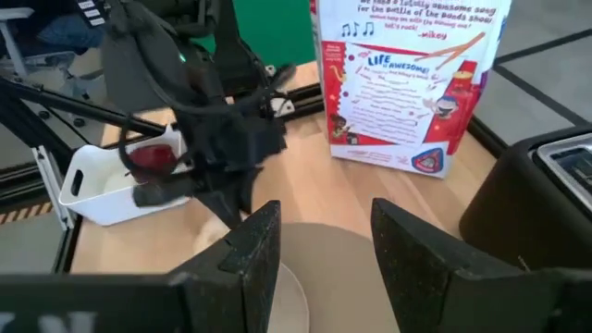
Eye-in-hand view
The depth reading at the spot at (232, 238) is 0.07 m.
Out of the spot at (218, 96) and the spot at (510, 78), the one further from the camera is the spot at (510, 78).
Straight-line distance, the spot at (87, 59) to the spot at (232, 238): 3.06 m.
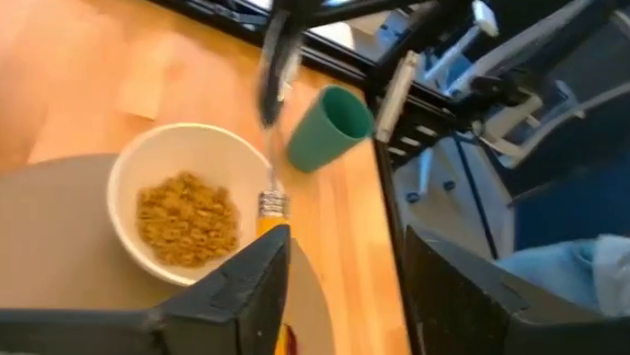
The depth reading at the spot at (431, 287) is 0.09 m.
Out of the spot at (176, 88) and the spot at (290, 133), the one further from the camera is the spot at (290, 133).
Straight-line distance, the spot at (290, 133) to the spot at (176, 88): 0.16 m.
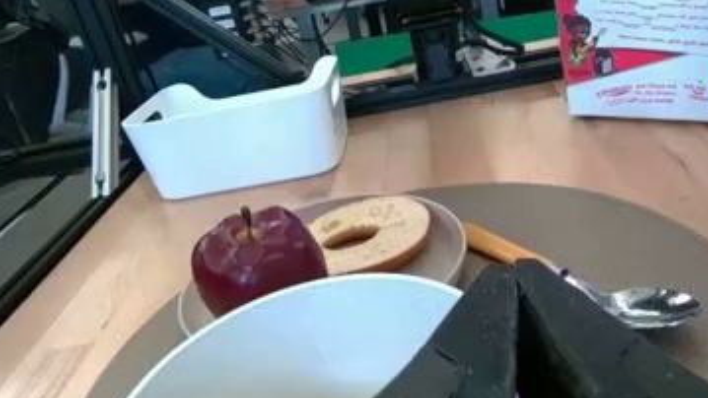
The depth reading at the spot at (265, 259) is 0.33 m.
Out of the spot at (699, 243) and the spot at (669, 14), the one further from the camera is the spot at (669, 14).
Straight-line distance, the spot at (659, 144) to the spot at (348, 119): 0.37 m.
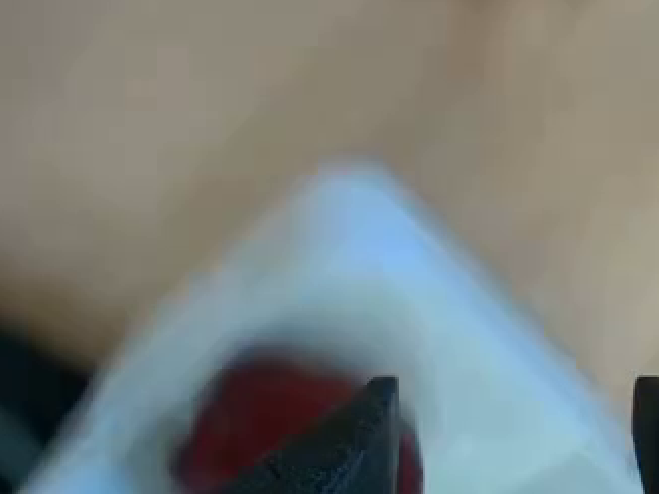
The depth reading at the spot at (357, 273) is 0.24 m.
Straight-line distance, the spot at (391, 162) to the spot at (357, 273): 0.04 m.
